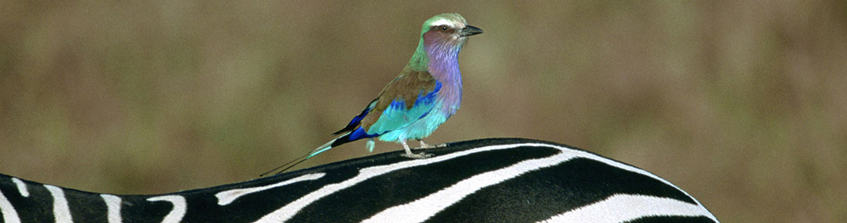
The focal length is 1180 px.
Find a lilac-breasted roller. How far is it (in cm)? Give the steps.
Pixel: (416, 91)
Edges: (309, 157), (470, 27)
Apparent size = √((470 − 309)² + (157 − 27)²) = 207 px
Actual size ≈ 26.0 cm
Distance = focal length × actual size ÷ apparent size = 1180 × 26.0 ÷ 207 = 148.2 cm
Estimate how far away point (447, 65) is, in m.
1.486
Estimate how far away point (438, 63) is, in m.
1.481
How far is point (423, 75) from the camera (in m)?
1.477
